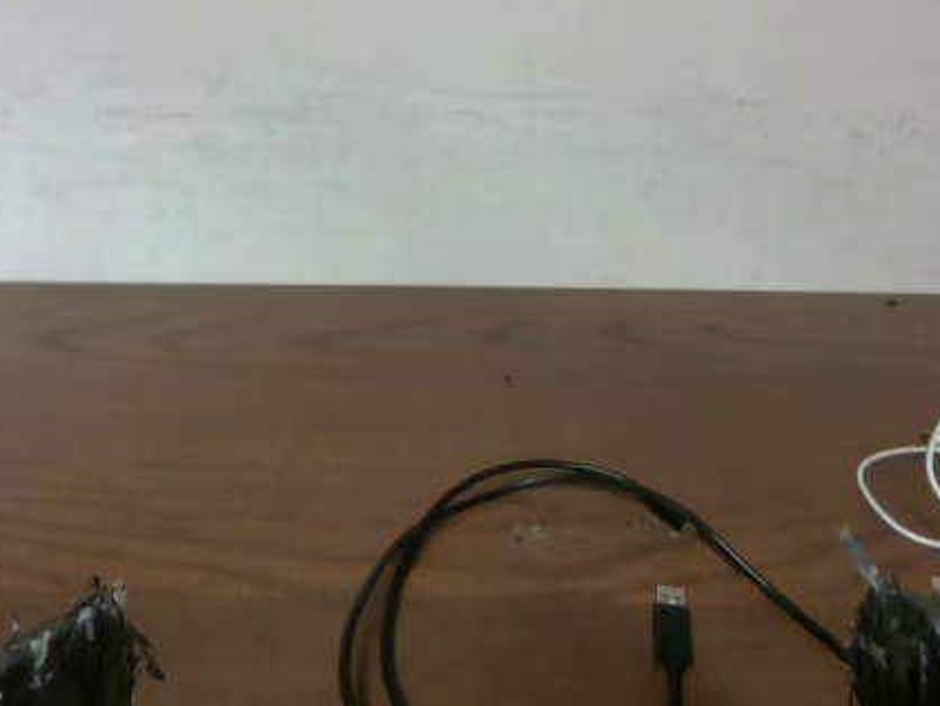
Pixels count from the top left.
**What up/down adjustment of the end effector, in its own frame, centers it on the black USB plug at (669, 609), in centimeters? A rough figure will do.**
For the arm to point straight at the black USB plug at (669, 609), its up/down shift in the end effector's frame is 14 centimeters down.

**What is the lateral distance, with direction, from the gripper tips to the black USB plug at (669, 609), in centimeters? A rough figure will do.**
For the black USB plug at (669, 609): 8 centimeters to the right.

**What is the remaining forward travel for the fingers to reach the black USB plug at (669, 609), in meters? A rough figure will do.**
The black USB plug at (669, 609): 0.17 meters.

